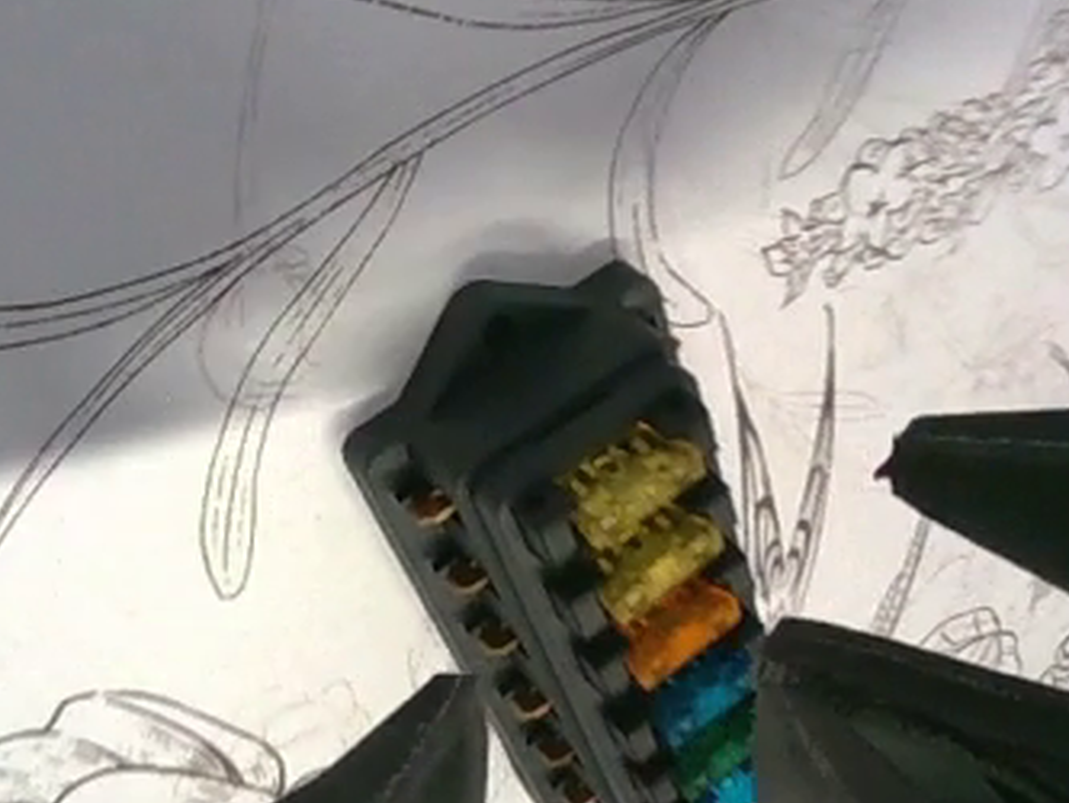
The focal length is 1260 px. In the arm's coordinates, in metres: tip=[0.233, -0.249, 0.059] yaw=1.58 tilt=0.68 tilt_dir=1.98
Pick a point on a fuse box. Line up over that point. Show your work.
Fuse box: pixel (540, 480)
Going straight down, the gripper lands at: (403, 535)
Gap right in the image ≈ 0.013 m
Gap up in the image ≈ 0.013 m
Image right, in the arm's axes = (cos(yaw), sin(yaw)) = (cos(1.58), sin(1.58)) = (-0.009, 1.000)
Image up, in the arm's axes = (-sin(yaw), cos(yaw)) = (-1.000, -0.009)
Move = gap right · image right + gap up · image up = 0.013 · (-0.009, 1.000) + 0.013 · (-1.000, -0.009) = (-0.013, 0.013) m
Target = tip + move = (0.233, -0.249) + (-0.013, 0.013) = (0.220, -0.236) m
Length of the move = √((-0.013)² + 0.013²) = 0.018 m
Lined up before moving (within 0.02 m)? 0.018 < 0.02, so yes
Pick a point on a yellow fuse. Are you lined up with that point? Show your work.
Yellow fuse: pixel (640, 473)
Going straight down, the gripper lands at: (403, 535)
Gap right in the image ≈ 0.026 m
Gap up in the image ≈ 0.011 m
Image right, in the arm's axes = (cos(yaw), sin(yaw)) = (cos(1.58), sin(1.58)) = (-0.009, 1.000)
Image up, in the arm's axes = (-sin(yaw), cos(yaw)) = (-1.000, -0.009)
Move = gap right · image right + gap up · image up = 0.026 · (-0.009, 1.000) + 0.011 · (-1.000, -0.009) = (-0.011, 0.026) m
Target = tip + move = (0.233, -0.249) + (-0.011, 0.026) = (0.222, -0.223) m
Length of the move = √((-0.011)² + 0.026²) = 0.028 m
Lined up (within 0.02 m)? 0.028 ≥ 0.02, so no
